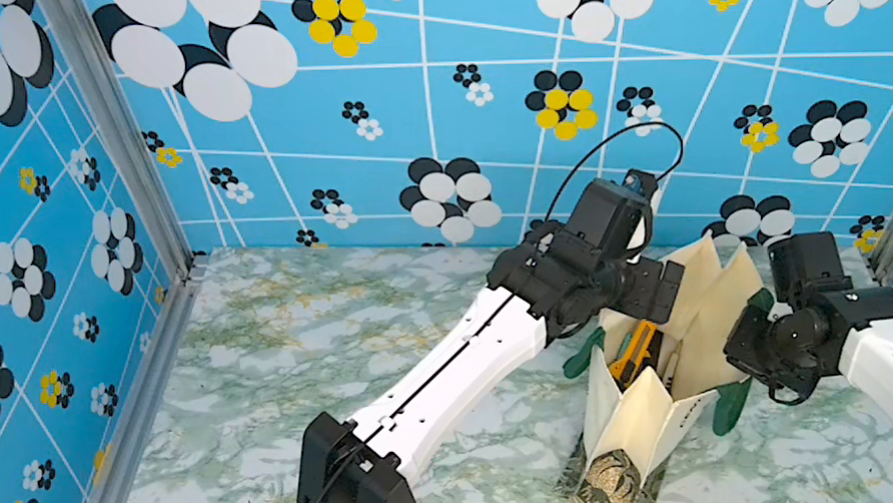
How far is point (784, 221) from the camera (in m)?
1.210
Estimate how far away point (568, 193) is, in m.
0.659
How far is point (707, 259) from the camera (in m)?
0.954
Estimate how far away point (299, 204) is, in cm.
119.2
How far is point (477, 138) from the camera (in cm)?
109.1
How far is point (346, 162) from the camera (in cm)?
111.6
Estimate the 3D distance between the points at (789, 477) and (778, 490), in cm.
2.8
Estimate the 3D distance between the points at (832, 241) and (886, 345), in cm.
15.5
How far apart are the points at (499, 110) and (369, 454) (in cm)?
65.9
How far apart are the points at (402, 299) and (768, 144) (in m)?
0.604
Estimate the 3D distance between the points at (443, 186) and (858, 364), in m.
0.707
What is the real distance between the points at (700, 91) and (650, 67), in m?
0.084
